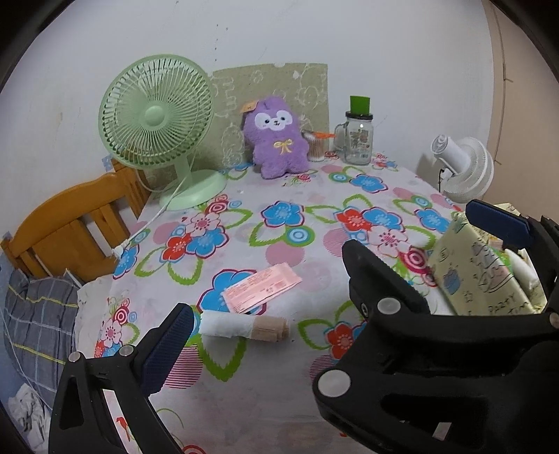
What depth would a depth sensor at the camera report for the surface at (337, 399)? (in cm) A rough figure will do.
=> 4 centimeters
Along the viewing direction, how far away is the surface at (234, 230)? (in cm) A rough figure will do.
=> 35 centimeters
Depth ordering question: the surface at (178, 387) in front of the surface at (270, 310) relative to the camera? (Y/N)
=> Y
